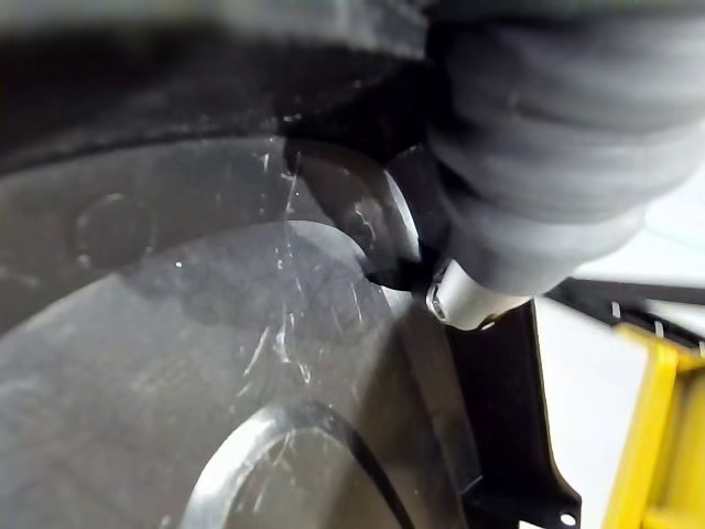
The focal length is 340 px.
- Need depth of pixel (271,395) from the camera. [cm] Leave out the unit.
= 9.0
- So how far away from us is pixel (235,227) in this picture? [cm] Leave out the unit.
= 8.4
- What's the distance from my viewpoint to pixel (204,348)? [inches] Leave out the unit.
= 3.0
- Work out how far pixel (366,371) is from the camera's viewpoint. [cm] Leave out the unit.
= 10.7
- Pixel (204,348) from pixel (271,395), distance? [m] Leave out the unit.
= 0.023
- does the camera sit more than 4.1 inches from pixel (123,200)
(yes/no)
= No.
